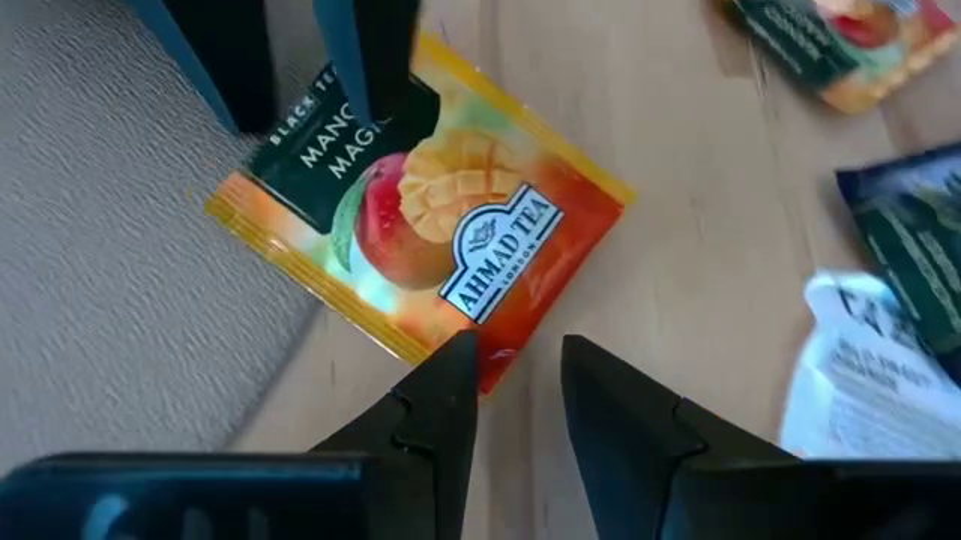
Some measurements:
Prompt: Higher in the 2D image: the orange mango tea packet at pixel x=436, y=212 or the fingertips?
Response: In the 2D image, the orange mango tea packet at pixel x=436, y=212 appears higher than the fingertips.

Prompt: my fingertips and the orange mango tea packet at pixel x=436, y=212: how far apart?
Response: The orange mango tea packet at pixel x=436, y=212 is 0.039 m away.

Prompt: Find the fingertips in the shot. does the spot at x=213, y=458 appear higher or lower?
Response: The spot at x=213, y=458 is lower in the shot.

